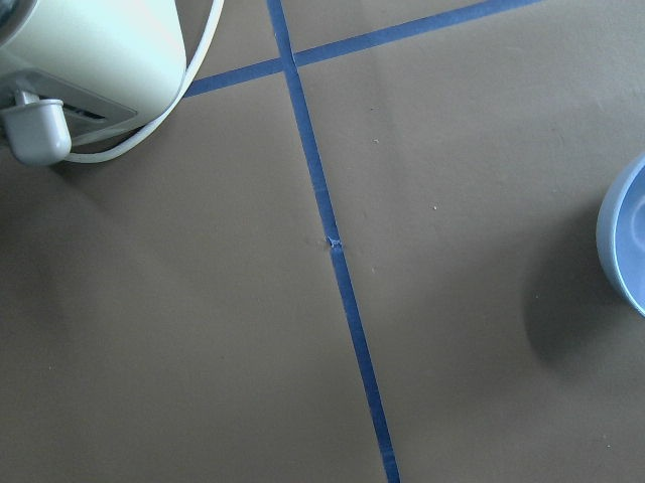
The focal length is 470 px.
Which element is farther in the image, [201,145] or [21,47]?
[201,145]

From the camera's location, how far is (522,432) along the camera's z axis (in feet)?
1.148

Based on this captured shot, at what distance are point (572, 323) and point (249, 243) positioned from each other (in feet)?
0.800

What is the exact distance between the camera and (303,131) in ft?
1.107

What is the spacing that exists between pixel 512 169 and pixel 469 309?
0.346 ft

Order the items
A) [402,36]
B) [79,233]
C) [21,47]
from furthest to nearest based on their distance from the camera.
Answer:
[79,233]
[402,36]
[21,47]

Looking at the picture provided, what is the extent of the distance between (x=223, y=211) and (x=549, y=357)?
263mm

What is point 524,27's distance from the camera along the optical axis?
32.4 cm

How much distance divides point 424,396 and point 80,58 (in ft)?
1.002

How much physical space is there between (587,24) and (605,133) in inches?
2.99

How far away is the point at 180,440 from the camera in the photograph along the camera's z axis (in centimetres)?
36.2

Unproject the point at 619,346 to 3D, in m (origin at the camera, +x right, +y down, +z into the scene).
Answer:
(0.217, 0.075, 0.341)

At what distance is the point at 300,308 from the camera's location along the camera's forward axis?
349 mm

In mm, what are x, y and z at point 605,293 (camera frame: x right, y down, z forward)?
(204, 36, 339)

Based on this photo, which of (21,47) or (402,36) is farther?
(402,36)

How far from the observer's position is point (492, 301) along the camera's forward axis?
343 millimetres

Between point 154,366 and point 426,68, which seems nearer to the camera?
point 426,68

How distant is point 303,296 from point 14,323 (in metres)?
0.224

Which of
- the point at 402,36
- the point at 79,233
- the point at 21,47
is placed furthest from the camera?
the point at 79,233

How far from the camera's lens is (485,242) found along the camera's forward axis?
13.35 inches

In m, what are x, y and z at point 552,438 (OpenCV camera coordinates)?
(0.172, 0.145, 0.349)

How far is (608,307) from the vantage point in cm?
33.9

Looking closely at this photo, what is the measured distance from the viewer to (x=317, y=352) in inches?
13.83
